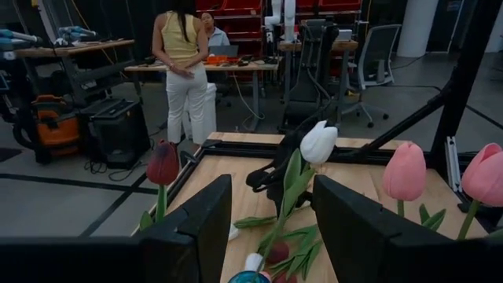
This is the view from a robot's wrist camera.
Forward distance along the gripper's pointing direction, fingertips to the dark red tulip near (163, 167)? (in mm) Roughly is fine. Leave out the unit.
131
What about the stem near (475, 203), within 300 mm of the jaw tips?
yes
The gripper needs to line up with the dark red tulip near (163, 167); what side-to-side move does that take? (in mm) Roughly is fine. Leave out the unit. Count right as positive.
-100
